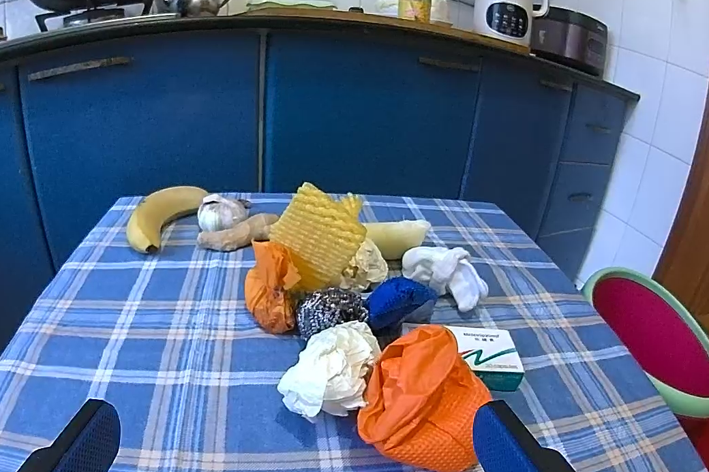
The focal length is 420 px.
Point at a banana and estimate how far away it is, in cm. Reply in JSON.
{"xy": [155, 218], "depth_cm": 44.3}
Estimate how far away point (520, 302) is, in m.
0.373
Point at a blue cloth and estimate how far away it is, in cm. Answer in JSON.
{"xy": [402, 297], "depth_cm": 27.0}
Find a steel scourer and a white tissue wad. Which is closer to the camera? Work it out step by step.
Steel scourer: pixel (330, 310), depth ≈ 27.9 cm
White tissue wad: pixel (330, 367), depth ≈ 22.7 cm
Depths: 22.7 < 27.9
Answer: white tissue wad
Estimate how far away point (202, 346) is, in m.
0.306
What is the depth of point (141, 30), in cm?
49.7
